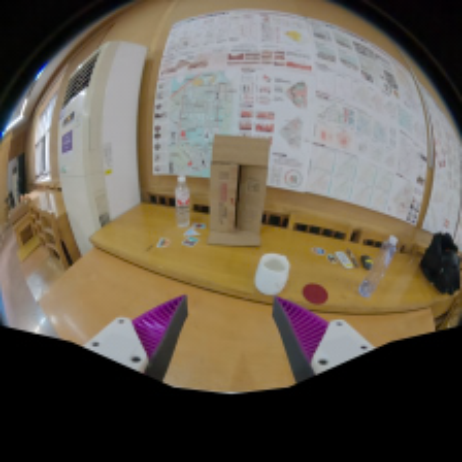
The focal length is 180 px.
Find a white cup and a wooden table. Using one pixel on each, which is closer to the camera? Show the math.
White cup: pixel (273, 273), depth ≈ 44.4 cm
Wooden table: pixel (217, 310), depth ≈ 49.3 cm
Depths: 44.4 < 49.3
Closer: white cup
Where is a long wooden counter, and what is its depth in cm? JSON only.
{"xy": [227, 269], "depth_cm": 58.8}
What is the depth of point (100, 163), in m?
0.653
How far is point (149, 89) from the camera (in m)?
0.722
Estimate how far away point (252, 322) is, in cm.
46.0
